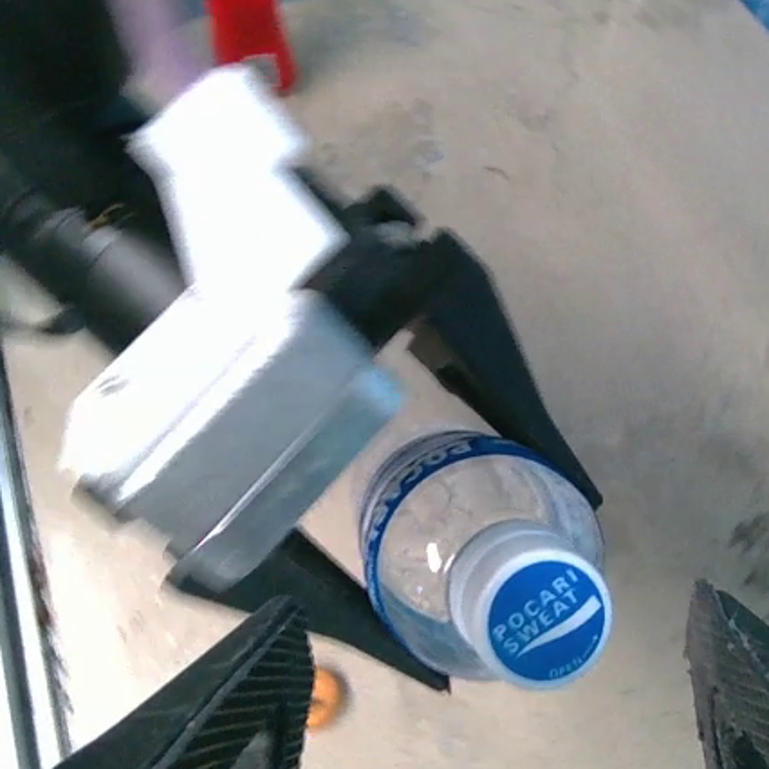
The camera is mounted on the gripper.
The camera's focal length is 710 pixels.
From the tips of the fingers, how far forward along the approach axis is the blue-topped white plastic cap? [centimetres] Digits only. 3.5
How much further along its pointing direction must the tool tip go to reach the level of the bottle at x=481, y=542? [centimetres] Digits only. 5.4
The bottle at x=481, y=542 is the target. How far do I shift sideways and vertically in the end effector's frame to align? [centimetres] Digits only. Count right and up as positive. [-0.4, -3.0]
